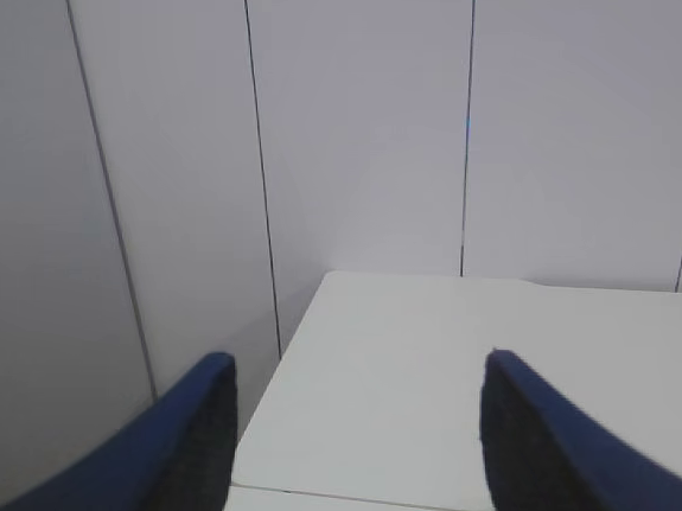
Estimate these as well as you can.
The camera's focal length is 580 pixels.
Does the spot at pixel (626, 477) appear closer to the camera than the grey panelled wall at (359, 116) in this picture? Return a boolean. true
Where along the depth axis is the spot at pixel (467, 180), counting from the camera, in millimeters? 1091 mm
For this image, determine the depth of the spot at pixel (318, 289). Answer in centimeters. 116.9 cm
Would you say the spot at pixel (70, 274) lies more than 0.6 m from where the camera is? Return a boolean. true
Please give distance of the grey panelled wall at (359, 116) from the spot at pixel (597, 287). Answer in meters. 0.567 m
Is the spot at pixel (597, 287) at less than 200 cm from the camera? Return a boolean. true
